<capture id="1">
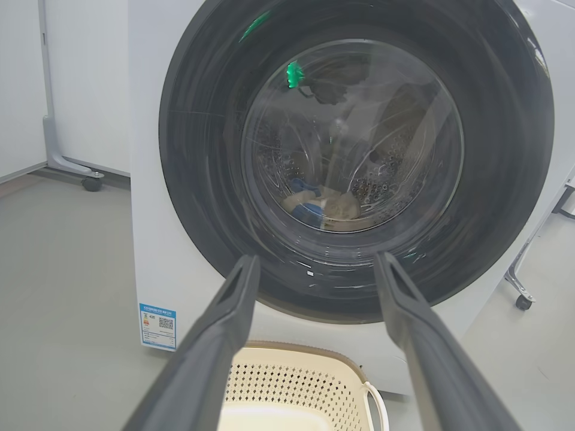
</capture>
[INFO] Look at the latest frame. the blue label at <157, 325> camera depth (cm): 50
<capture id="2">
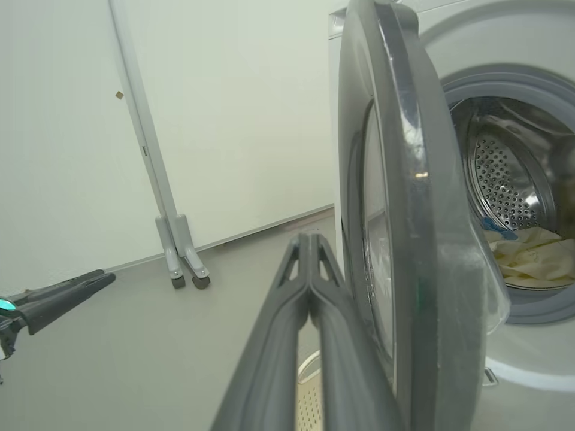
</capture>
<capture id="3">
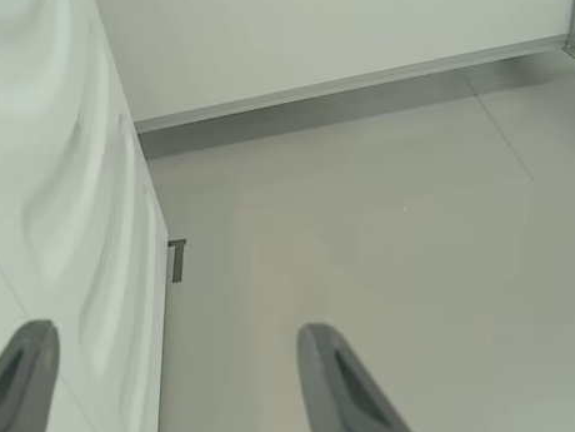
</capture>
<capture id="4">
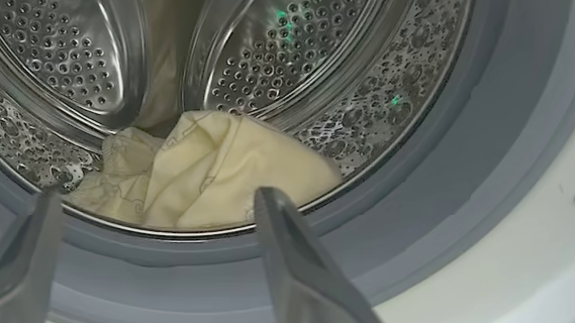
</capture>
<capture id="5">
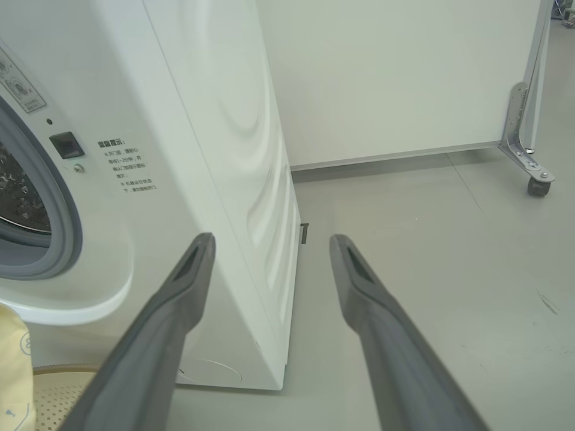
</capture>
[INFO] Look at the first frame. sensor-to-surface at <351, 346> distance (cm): 47
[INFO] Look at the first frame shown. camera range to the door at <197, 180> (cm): 34
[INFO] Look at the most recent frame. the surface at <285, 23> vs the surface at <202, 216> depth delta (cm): 38
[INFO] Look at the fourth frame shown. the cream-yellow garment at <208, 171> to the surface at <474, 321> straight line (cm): 17
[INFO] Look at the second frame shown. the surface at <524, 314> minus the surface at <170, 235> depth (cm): -70
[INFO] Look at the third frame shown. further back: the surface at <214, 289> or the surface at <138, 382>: surface at <214, 289>
